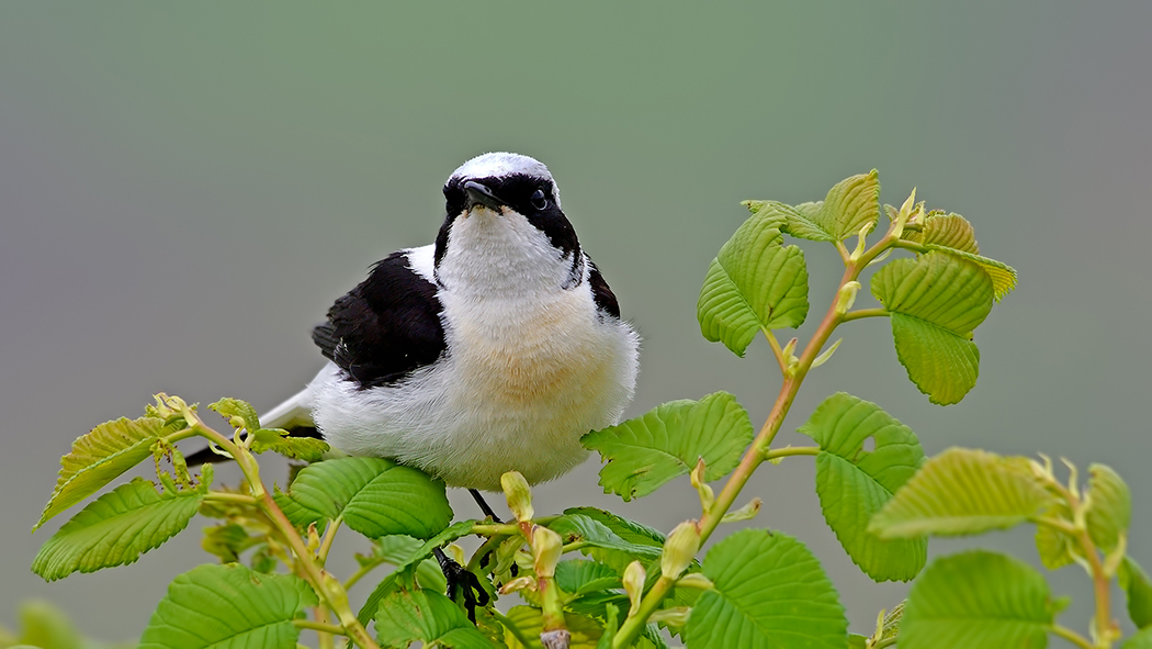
Input: Does the green leaf at (865,482) sit beyond the 0.4m mark from the camera?
Output: Nope.
Input: Does the surface at (918,502) sit beyond the 0.1m mark from the camera?
Output: Yep.
Input: Does the surface at (747,317) sit beyond the 0.1m mark from the camera?
Output: Yep.
